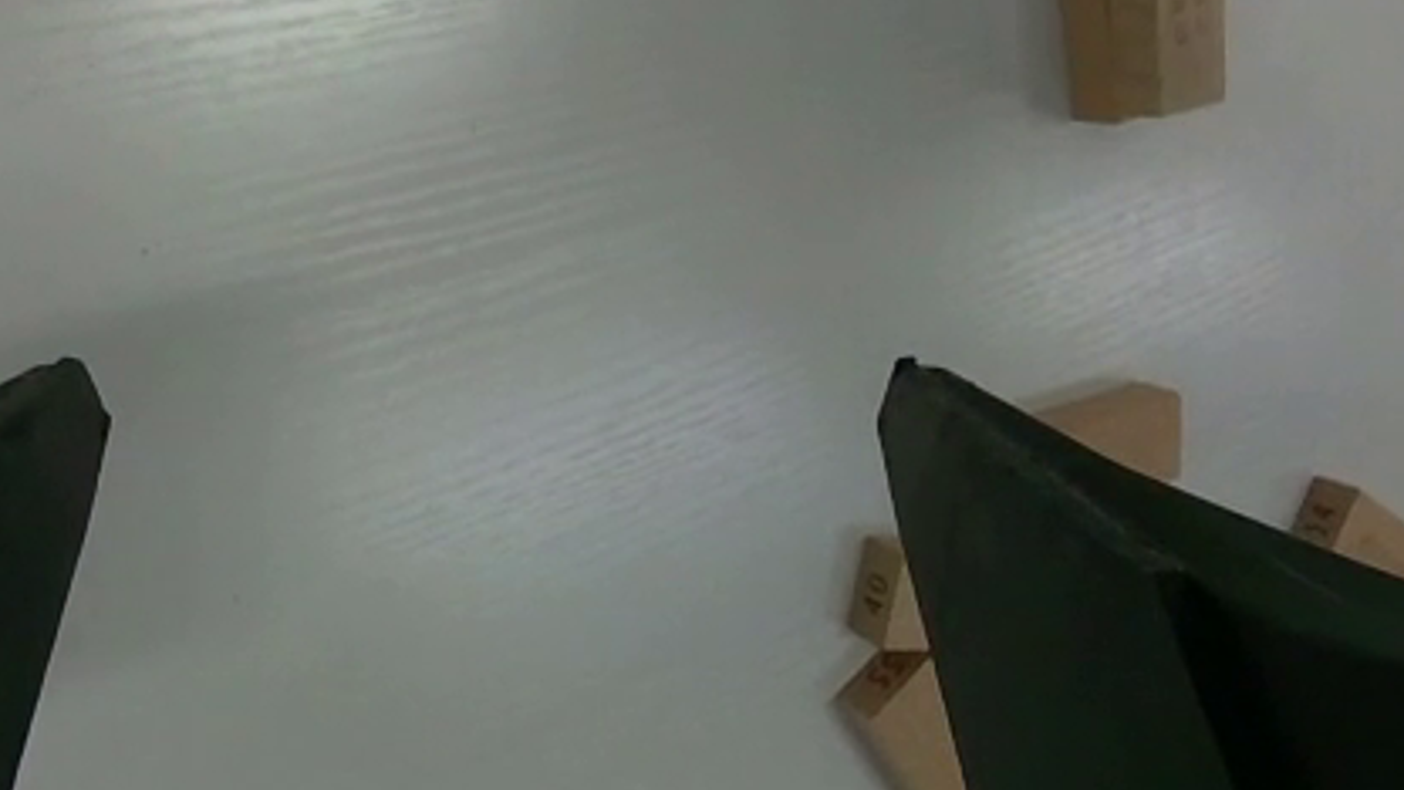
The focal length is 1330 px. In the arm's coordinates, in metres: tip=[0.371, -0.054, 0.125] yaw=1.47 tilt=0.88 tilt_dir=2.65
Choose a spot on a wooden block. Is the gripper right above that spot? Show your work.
Wooden block: at (892, 700)
Going straight down, the gripper lands at: (253, 284)
Offset right in the picture ≈ 0.156 m
Offset up in the picture ≈ -0.114 m
Picture right, in the arm's axes = (cos(yaw), sin(yaw)) = (cos(1.47), sin(1.47)) = (0.101, 0.995)
Picture up, in the arm's axes = (-sin(yaw), cos(yaw)) = (-0.995, 0.101)
Move = offset right * picture right + offset up * picture up = 0.156 * (0.101, 0.995) + (-0.114) * (-0.995, 0.101) = (0.129, 0.144) m
Goal = tip + move = (0.371, -0.054) + (0.129, 0.144) = (0.500, 0.090) m
Distance to move = sqrt(0.129^2 + 0.144^2) = 0.193 m
Lined up (within 0.02 m)? 0.193 >= 0.02, so no
